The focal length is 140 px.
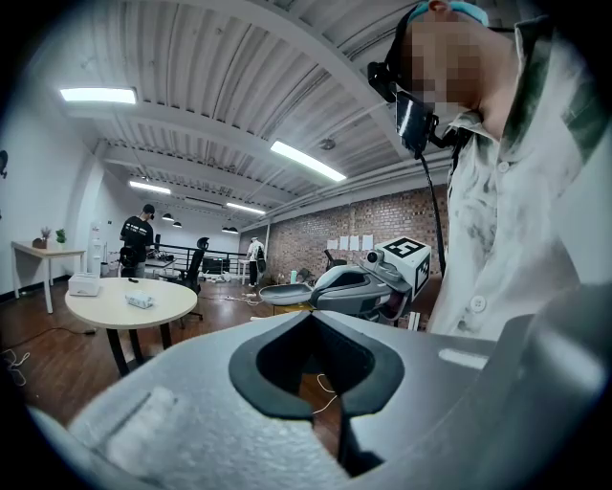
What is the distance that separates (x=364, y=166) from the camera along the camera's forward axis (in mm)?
2495

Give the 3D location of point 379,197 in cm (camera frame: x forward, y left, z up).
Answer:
(248.0, -134.7, 84.0)

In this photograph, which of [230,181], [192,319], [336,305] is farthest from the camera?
[230,181]

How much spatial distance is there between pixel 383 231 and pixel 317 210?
1.929 m

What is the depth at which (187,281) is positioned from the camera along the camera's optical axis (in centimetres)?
155.2

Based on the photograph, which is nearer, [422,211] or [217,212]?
[422,211]

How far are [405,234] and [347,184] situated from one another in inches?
54.66

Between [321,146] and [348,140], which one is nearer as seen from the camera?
[321,146]

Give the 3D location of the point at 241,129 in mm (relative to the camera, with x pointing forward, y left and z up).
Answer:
(1798, 1021, 1756)

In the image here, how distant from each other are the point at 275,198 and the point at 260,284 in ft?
9.250

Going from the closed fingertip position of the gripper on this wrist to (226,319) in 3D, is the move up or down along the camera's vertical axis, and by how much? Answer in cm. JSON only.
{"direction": "down", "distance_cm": 118.6}

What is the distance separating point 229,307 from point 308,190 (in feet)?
11.492

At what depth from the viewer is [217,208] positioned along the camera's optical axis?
4542 mm

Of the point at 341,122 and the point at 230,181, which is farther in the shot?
the point at 230,181

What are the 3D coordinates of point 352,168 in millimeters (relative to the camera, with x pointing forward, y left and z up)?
(2677, -917, 1492)

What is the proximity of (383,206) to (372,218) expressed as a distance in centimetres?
31.0

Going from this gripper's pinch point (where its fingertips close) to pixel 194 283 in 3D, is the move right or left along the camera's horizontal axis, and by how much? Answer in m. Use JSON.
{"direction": "left", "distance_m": 1.556}

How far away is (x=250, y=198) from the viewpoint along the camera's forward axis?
4.836 meters

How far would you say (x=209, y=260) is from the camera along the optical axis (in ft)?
14.925

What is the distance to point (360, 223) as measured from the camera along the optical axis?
8.981ft

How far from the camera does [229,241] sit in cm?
520.4

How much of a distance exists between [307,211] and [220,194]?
3.212 metres

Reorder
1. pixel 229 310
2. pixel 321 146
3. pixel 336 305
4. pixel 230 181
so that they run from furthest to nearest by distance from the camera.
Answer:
1. pixel 230 181
2. pixel 229 310
3. pixel 321 146
4. pixel 336 305

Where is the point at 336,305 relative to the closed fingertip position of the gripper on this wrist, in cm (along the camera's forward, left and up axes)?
(4.4, -2.5, -1.8)

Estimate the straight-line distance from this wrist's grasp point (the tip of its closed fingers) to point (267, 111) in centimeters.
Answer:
232.2

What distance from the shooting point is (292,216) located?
4778 millimetres

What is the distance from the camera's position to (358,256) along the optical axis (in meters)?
2.689
